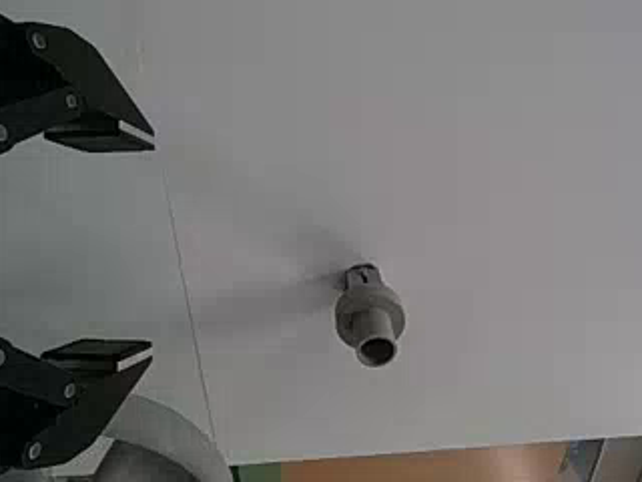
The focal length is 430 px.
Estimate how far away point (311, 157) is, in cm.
42.4
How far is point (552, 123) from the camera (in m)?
0.425
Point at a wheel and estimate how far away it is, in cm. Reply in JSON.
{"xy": [173, 432], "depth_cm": 31.6}
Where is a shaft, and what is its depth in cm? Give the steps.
Location: (374, 320)
Edge pixels: (339, 337), (395, 295)
Apparent size = √((395 − 339)² + (337 − 295)²) = 70 px
True size ≈ 6.7 cm
Depth = focal length × true size / apparent size = 430 × 6.7 / 70 = 41.2 cm
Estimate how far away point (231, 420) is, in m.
0.568
